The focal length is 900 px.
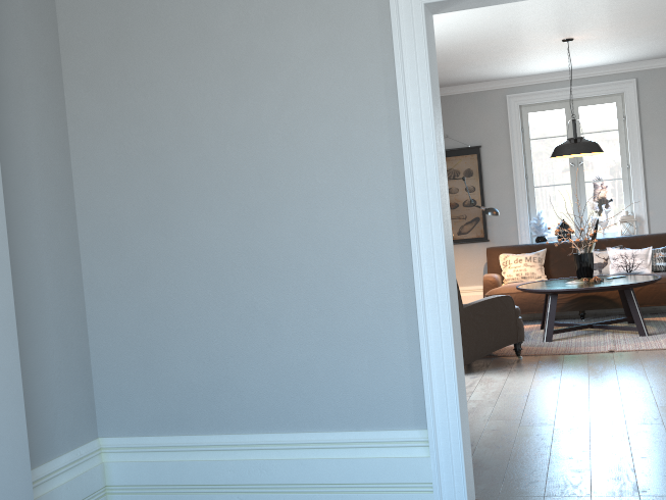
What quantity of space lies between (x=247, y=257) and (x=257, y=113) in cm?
61

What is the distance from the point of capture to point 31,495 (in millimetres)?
3149

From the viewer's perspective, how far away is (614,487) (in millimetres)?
3870

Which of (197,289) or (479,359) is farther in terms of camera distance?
(479,359)

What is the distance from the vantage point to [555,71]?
1034cm

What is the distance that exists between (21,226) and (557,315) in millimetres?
7478

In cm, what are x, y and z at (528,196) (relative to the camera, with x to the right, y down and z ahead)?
(230, -63, 1067)

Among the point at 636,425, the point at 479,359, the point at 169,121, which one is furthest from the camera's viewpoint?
the point at 479,359

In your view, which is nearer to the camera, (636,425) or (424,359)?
(424,359)

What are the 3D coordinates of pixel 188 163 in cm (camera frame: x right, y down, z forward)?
(-63, -38, 393)

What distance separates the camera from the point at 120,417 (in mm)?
4082

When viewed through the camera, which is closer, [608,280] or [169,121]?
[169,121]

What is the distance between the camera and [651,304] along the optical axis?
903 cm

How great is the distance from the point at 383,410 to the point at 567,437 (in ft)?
4.85

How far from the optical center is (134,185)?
13.1 ft

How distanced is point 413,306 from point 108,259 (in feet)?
4.59

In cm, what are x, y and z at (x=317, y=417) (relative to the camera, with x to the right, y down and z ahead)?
(-7, 71, 383)

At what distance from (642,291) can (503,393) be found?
3.59 m

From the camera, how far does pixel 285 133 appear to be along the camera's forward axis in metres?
3.81

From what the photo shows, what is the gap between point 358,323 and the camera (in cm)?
376

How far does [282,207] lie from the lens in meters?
3.83

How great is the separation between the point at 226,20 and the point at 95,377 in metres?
1.70

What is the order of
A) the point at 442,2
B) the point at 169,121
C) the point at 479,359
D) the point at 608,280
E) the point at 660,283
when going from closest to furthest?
the point at 442,2, the point at 169,121, the point at 479,359, the point at 608,280, the point at 660,283
